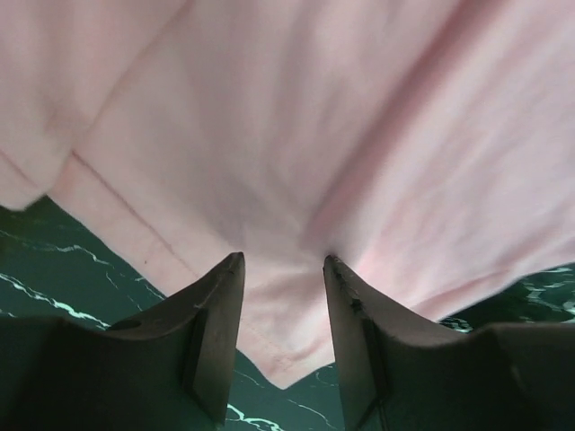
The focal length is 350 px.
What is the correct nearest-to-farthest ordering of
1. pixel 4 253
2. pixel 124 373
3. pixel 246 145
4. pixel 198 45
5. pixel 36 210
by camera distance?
1. pixel 124 373
2. pixel 198 45
3. pixel 246 145
4. pixel 36 210
5. pixel 4 253

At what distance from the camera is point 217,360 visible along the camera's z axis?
0.102 meters

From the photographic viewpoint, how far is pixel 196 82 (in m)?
0.121

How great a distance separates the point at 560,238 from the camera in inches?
5.72

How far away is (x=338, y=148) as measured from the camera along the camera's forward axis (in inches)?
5.15

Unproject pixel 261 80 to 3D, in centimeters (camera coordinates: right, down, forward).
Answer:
(-0.9, -4.7, 11.9)

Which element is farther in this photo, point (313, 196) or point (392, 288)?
point (392, 288)

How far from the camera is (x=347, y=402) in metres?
0.105

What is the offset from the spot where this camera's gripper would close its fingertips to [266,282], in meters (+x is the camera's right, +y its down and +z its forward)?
(-0.009, 0.013, 0.029)

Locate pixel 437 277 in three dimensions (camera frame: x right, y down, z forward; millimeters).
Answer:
(71, 28, 165)

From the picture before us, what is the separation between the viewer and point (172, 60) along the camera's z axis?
0.117 metres

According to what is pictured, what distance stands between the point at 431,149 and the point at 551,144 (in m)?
0.040

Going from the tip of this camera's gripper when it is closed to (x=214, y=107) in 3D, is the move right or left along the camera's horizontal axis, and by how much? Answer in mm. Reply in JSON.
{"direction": "left", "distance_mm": 25}

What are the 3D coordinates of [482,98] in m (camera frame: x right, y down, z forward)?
(0.064, -0.040, 0.115)

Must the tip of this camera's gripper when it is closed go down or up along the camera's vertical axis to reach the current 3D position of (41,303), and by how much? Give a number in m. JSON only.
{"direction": "down", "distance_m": 0.032}

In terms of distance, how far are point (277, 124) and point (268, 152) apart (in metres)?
0.012

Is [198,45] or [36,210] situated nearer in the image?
[198,45]

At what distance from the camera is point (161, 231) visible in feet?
0.537

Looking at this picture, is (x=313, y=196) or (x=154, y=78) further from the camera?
(x=313, y=196)

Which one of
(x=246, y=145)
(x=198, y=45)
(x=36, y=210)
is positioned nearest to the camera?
(x=198, y=45)

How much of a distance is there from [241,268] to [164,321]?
74 millimetres

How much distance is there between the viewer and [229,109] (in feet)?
0.412

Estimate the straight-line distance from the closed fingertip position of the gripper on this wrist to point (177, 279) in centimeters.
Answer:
6.7

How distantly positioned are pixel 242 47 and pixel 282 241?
0.083 m

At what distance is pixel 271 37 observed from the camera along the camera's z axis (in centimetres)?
11.0

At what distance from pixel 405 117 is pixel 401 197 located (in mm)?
34

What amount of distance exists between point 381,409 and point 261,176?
9.5 centimetres
